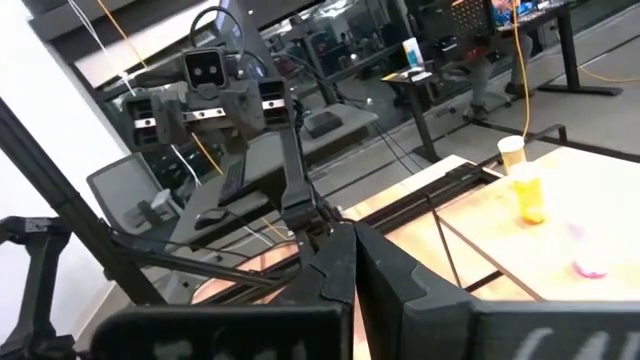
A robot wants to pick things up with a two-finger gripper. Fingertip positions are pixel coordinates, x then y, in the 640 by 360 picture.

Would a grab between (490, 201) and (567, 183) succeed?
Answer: Yes

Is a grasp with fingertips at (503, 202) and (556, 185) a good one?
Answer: Yes

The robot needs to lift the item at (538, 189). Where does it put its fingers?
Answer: [[502, 198], [555, 190]]

